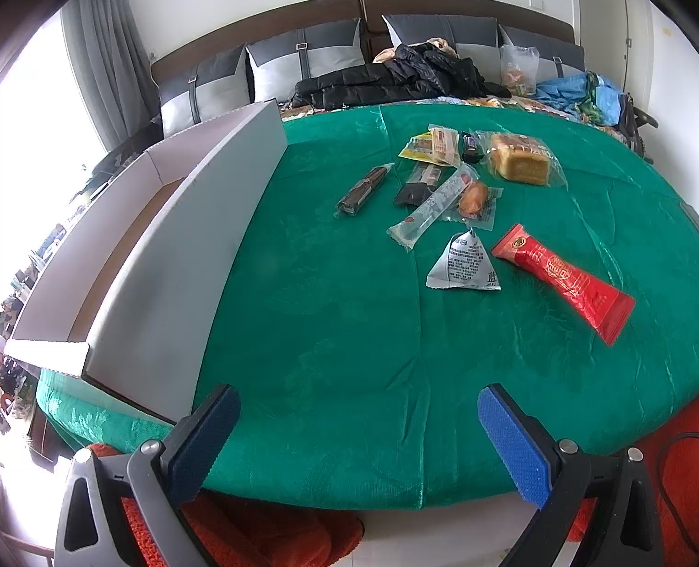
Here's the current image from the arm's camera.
Give me the range from the camera to point 199,223.
21.8 centimeters

Depth reading at point 497,295?
20.4 centimeters

Estimate the camera's range to point 296,114.
90.1 centimeters

which is nearer, point 121,264 or point 338,340
point 338,340

